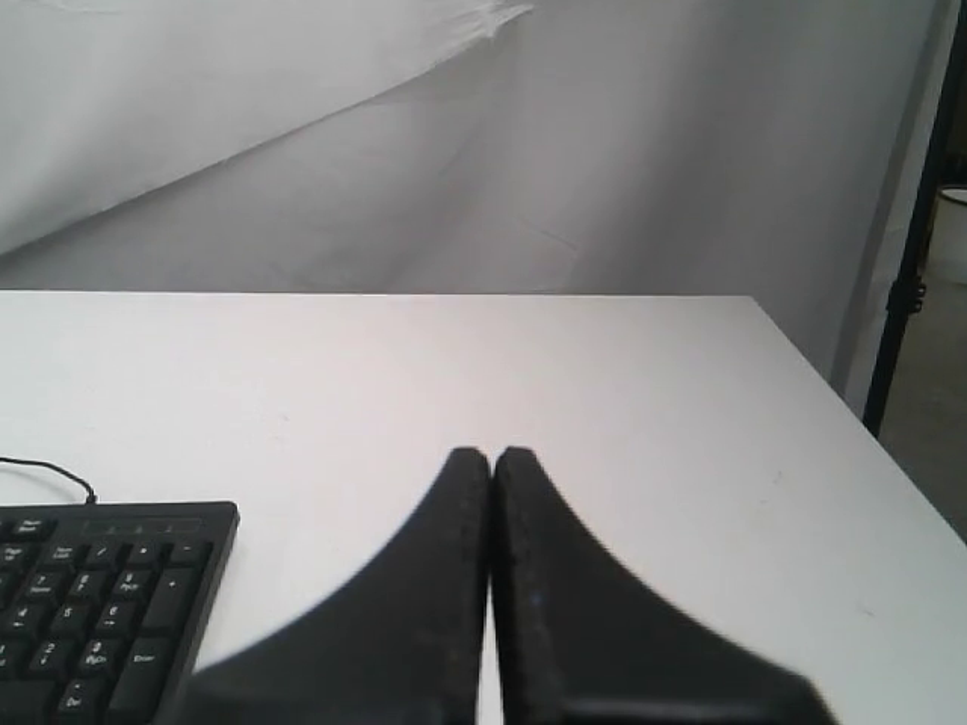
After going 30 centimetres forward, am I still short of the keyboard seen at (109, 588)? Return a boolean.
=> false
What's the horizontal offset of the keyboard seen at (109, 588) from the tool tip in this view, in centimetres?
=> left 16.9 centimetres
